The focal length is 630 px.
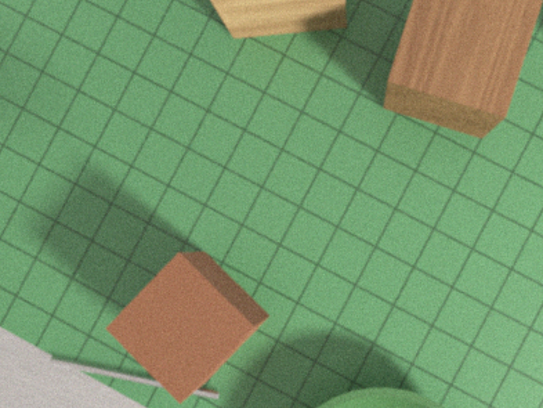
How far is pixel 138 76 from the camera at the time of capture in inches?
10.62

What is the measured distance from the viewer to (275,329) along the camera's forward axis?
254mm

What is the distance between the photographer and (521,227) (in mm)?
242

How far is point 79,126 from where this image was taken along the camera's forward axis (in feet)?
0.89

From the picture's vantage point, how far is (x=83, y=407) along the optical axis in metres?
0.27

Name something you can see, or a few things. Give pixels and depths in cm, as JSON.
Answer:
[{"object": "cube", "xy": [460, 53], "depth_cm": 21.0}, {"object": "block", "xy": [187, 322], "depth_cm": 22.1}]

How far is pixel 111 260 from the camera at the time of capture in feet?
0.87

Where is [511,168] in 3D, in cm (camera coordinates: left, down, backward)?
(-9.7, -1.5, -24.5)

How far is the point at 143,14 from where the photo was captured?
0.890 feet

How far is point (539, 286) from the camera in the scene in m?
0.24

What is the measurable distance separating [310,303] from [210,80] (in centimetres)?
10.1

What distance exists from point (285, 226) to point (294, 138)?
0.118 feet

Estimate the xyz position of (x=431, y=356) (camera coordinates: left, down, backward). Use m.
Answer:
(-0.064, 0.061, -0.244)
